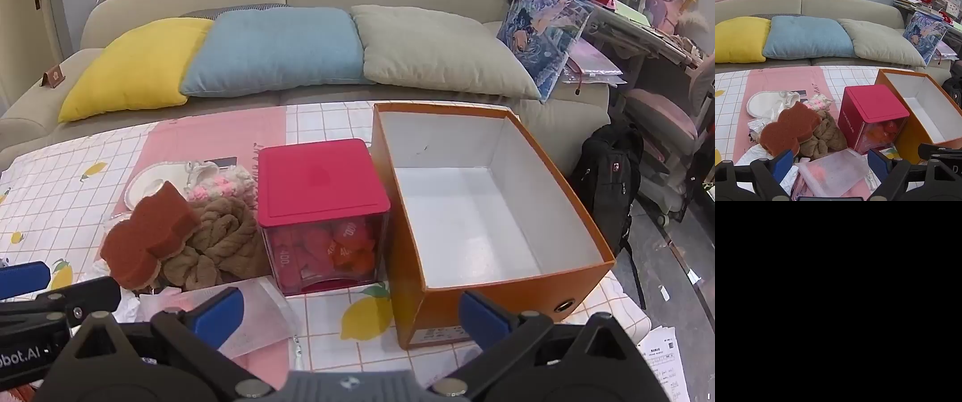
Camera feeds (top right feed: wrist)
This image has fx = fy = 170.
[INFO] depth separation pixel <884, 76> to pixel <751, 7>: 57 cm.
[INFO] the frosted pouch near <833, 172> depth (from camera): 29 cm.
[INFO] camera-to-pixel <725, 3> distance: 95 cm.
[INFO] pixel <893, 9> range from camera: 139 cm.
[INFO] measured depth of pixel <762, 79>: 55 cm.
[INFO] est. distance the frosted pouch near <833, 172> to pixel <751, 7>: 133 cm.
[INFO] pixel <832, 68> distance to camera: 68 cm.
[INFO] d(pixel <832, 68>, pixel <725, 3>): 115 cm.
